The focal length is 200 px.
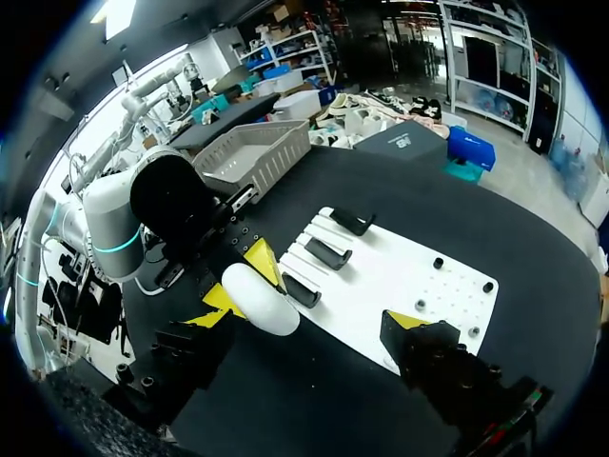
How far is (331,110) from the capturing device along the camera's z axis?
0.90 m

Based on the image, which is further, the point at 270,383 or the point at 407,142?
the point at 407,142

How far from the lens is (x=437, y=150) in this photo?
21.88 inches

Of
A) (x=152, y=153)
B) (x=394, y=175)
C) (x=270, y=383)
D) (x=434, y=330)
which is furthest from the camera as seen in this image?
(x=394, y=175)

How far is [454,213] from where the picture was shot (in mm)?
258

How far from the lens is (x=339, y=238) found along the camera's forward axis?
0.944 feet

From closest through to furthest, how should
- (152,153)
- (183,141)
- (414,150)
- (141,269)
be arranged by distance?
1. (152,153)
2. (141,269)
3. (414,150)
4. (183,141)

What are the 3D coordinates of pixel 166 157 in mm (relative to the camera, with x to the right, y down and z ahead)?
(-114, -65, 121)

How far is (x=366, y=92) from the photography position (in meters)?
0.86

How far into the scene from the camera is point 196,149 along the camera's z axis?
1.06m

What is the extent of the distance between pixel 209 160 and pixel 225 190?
0.789 feet

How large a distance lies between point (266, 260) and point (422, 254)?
204 millimetres

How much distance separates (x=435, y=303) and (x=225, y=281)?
22.1 cm

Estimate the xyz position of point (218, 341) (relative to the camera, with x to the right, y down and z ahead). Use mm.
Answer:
(-45, 50, 83)

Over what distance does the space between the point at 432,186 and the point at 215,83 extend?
467.0 centimetres

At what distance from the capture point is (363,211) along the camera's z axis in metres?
0.31

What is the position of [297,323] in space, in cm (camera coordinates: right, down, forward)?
(-0.7, 5.2, 11.7)

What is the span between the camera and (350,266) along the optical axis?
25.8 cm

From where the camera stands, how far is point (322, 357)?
0.683ft

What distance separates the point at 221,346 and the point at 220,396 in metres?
0.22

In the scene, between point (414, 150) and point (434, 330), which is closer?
point (434, 330)

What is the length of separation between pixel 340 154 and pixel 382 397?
0.46 metres

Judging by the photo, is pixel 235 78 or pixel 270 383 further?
pixel 235 78
